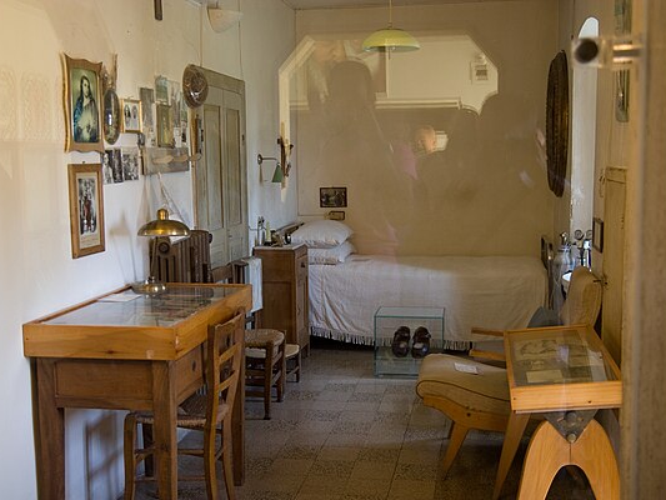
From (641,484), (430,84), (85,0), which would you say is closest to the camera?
(641,484)

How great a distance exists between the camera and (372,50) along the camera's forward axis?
5.92 metres

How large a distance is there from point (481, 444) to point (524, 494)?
1.40 m

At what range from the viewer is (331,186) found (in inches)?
239

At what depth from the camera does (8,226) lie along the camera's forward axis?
2731mm

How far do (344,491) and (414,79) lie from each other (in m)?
3.25

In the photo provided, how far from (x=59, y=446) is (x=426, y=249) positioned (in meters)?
3.59

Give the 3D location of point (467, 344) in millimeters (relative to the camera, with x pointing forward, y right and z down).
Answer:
(5635, 887, 620)

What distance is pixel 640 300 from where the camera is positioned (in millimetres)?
1059

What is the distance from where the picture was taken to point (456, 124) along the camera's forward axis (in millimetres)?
5952

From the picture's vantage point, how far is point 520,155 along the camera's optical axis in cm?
590

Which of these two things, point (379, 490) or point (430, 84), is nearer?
point (379, 490)

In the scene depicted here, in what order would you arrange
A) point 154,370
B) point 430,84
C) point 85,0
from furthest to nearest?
point 430,84
point 85,0
point 154,370

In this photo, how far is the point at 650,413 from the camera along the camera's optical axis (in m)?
1.04

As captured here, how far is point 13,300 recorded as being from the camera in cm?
275

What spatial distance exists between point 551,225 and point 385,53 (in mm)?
1643

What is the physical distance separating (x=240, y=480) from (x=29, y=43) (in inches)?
75.4

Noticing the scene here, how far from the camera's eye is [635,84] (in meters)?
1.10

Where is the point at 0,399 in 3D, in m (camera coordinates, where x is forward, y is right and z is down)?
(2.67, -1.03, 0.46)

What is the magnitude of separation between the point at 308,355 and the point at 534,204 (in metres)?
1.87

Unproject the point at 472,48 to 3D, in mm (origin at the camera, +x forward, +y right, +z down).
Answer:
(5861, 957, -1380)

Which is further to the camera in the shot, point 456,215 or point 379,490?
point 456,215
